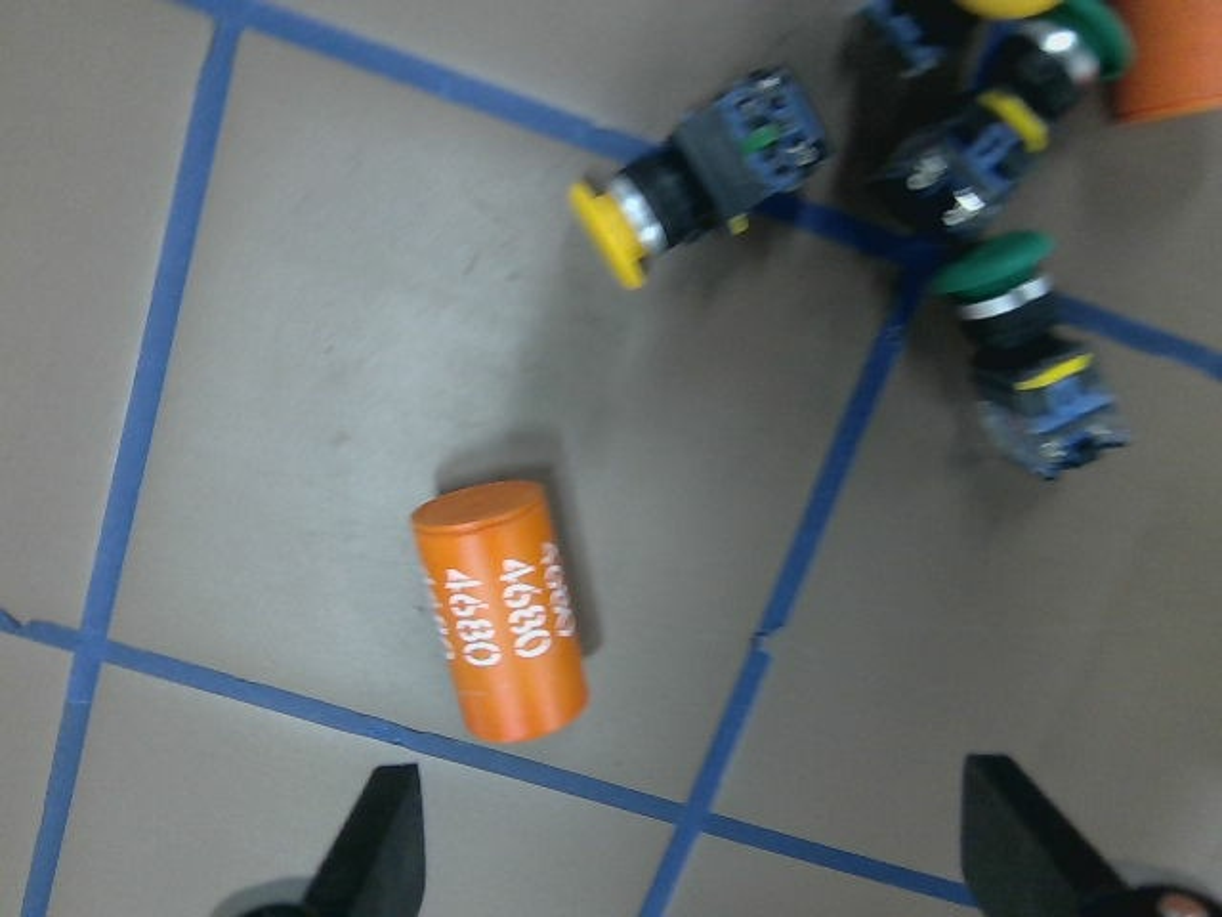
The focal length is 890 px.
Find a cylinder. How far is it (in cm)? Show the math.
Position in the image: (485, 539)
Opposite edges: (474, 488), (532, 737)
Size in the image = √((532 − 474)² + (737 − 488)²) = 256 px
Real size ≈ 8.8 cm
Depth = focal length × real size / size in the image = 890 × 8.8 / 256 = 30.6 cm
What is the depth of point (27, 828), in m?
0.354
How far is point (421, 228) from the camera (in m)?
0.303
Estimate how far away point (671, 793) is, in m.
0.361
